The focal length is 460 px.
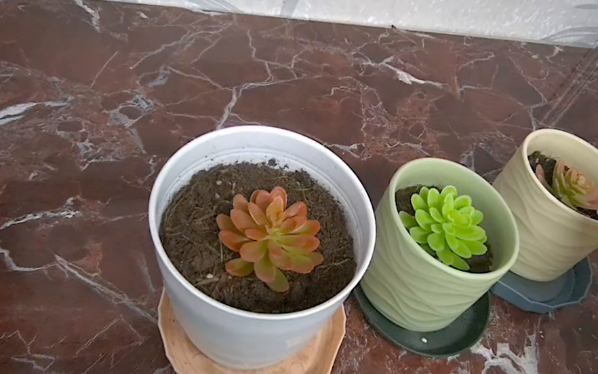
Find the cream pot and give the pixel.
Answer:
(541, 237)

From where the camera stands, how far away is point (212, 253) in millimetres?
263

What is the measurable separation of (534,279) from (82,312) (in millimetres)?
381

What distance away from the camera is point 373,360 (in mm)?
352

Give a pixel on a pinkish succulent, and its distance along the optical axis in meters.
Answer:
(573, 187), 0.387 meters

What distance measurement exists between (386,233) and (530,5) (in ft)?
1.950

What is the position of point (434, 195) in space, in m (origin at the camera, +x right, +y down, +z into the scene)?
(0.103, 0.006, 0.343)

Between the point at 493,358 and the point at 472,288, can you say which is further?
the point at 493,358

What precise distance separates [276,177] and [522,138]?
1.312 ft

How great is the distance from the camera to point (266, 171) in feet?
1.023

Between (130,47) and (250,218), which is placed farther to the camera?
(130,47)

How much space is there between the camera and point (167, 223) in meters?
0.269

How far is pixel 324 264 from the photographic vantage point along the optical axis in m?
0.281

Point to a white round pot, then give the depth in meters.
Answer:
(252, 329), 0.229 meters

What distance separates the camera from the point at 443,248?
0.328 metres

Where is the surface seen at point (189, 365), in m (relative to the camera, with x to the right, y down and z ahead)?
(-0.074, 0.114, 0.313)

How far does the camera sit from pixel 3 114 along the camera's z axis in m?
0.410

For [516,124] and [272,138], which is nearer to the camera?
[272,138]

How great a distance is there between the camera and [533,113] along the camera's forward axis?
2.002 feet

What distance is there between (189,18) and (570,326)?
0.512 m
